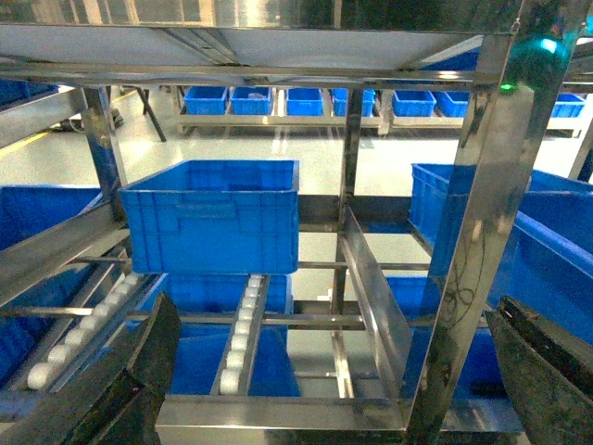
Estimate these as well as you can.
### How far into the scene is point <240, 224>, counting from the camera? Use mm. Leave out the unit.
673

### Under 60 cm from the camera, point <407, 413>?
Yes

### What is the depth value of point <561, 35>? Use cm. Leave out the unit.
20.7

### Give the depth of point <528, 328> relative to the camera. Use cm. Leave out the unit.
8.5

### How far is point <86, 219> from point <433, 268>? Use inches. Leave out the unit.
35.8

